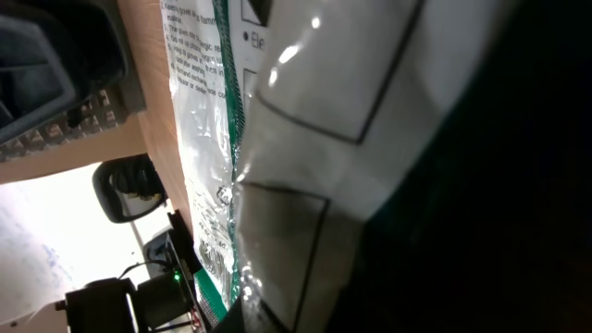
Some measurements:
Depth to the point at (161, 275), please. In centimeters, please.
It's about 41.1 cm away.

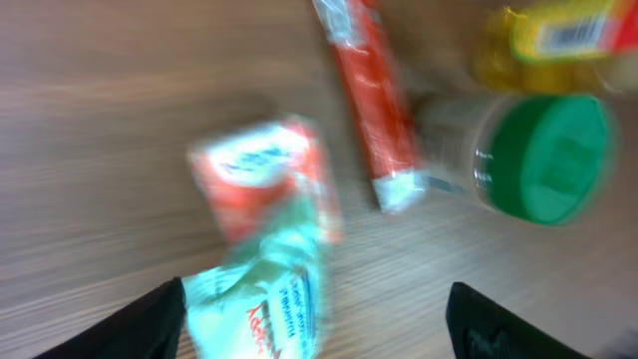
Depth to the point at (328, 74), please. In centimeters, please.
It's about 18.5 cm away.

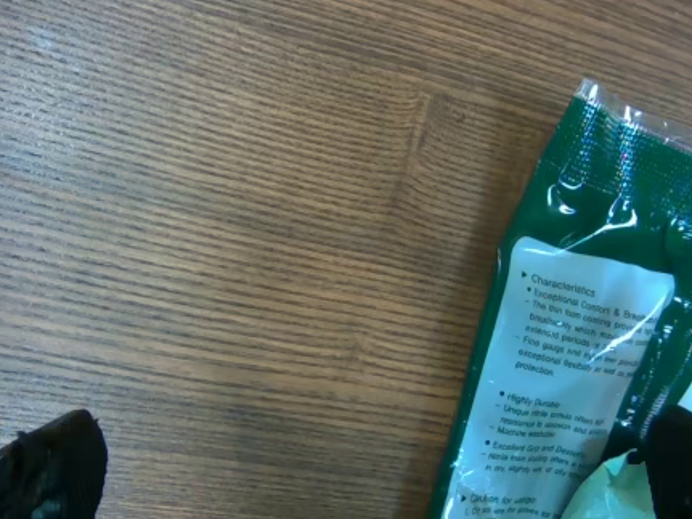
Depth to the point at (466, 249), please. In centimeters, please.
It's about 15.3 cm away.

